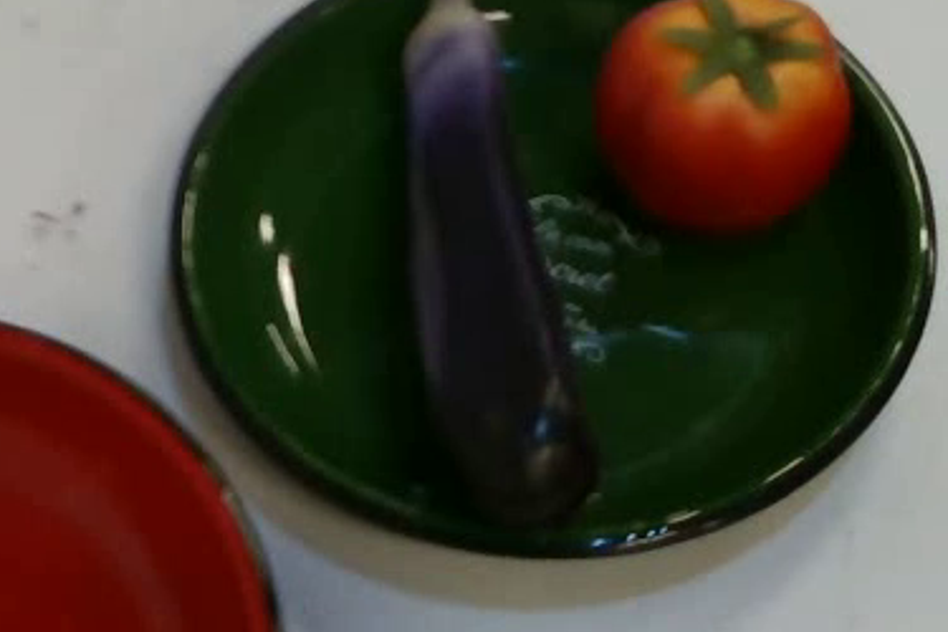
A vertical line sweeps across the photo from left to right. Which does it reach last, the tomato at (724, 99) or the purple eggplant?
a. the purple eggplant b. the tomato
b. the tomato
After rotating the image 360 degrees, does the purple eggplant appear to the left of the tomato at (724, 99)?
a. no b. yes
b. yes
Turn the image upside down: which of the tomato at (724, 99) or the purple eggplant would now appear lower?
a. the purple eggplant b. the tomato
b. the tomato
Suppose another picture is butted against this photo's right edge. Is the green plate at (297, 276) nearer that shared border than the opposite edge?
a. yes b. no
b. no
